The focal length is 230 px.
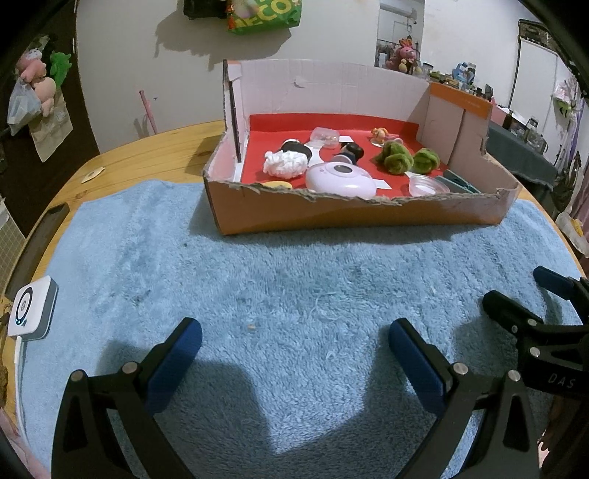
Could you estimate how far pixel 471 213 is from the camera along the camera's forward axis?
0.14 meters

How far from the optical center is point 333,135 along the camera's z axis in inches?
9.54

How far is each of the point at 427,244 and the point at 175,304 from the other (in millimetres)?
174

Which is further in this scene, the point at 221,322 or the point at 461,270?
the point at 461,270

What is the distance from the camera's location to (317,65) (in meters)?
0.22

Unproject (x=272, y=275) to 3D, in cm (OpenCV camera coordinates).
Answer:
(-1.3, 1.3, 13.1)

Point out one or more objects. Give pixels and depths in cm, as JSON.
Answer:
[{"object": "round wooden tabletop", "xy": [147, 151], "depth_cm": 28.0}, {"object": "blue fleece mat", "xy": [294, 279], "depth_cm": 12.9}]

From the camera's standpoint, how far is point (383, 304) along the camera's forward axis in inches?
4.70

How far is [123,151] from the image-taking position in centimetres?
29.7

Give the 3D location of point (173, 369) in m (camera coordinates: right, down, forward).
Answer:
(-0.049, 0.046, 0.072)

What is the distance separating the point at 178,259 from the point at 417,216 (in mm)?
165

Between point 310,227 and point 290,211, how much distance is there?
26 millimetres

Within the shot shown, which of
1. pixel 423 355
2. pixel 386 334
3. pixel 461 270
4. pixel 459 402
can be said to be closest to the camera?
pixel 459 402

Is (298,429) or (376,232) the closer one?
(298,429)

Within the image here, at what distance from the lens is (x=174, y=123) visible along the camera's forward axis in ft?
3.03

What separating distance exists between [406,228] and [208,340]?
0.15 m

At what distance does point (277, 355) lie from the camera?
0.10m

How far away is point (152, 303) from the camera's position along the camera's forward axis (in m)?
0.11
